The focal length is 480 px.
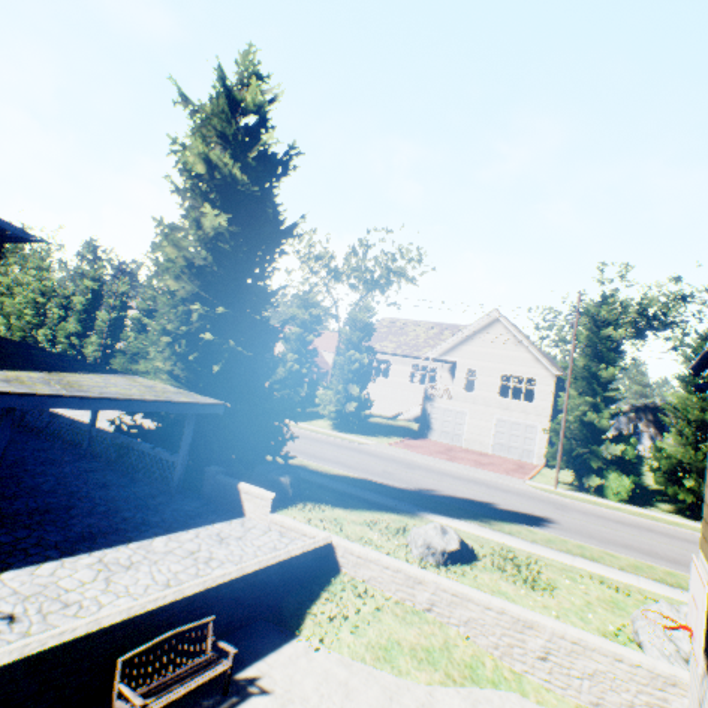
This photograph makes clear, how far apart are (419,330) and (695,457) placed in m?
28.7

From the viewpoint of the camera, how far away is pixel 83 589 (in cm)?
897

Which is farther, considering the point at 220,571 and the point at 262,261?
the point at 262,261

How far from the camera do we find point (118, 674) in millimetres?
7232

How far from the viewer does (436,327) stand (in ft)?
167

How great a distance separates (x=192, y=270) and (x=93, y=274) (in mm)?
50715

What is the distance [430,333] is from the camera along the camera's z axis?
5019 centimetres

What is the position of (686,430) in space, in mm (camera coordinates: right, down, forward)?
(18515, 4185, 26566)

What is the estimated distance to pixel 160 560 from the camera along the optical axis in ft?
34.8

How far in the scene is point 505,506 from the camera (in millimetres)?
21809

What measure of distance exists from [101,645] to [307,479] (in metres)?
12.5

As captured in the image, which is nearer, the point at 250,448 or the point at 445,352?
the point at 250,448

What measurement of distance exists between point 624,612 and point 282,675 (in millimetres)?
8908

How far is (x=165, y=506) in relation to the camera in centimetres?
1405

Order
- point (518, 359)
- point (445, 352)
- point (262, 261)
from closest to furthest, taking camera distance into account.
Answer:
point (262, 261) < point (518, 359) < point (445, 352)

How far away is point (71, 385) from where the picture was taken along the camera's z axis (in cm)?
1215

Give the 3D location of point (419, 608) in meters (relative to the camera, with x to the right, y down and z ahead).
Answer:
(1.54, 5.84, 11.48)

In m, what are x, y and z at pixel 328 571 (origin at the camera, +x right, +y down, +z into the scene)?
(-0.62, 5.45, 12.57)

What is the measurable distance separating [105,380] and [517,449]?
101ft

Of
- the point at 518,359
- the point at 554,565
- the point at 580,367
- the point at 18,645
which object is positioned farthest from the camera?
the point at 518,359

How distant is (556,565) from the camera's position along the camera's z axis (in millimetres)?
14789

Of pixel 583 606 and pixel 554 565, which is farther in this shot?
pixel 554 565

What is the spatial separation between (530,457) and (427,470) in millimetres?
12376
